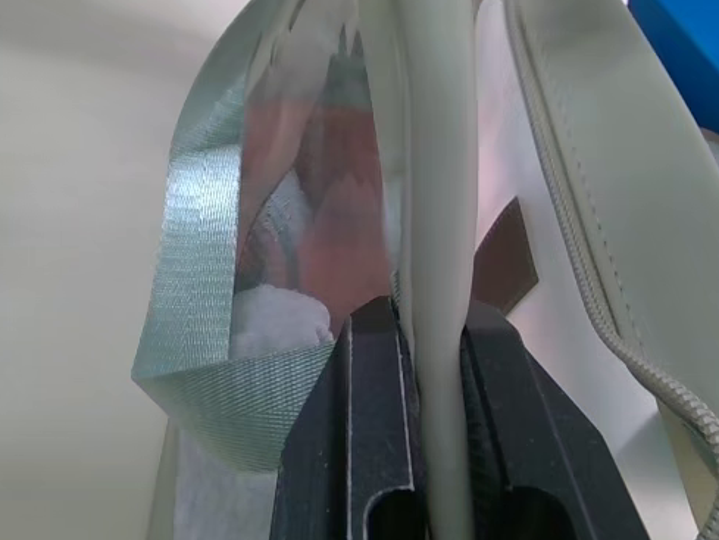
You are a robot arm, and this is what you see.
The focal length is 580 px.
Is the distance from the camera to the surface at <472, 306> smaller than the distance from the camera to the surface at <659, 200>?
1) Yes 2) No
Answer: 1)
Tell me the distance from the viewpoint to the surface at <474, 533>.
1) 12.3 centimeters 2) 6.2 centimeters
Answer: 2)
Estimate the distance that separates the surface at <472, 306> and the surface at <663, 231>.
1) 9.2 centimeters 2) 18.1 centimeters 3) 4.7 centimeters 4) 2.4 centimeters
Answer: 3)
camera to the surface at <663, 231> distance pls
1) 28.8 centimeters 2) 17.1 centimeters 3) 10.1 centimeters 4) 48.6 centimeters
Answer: 3)
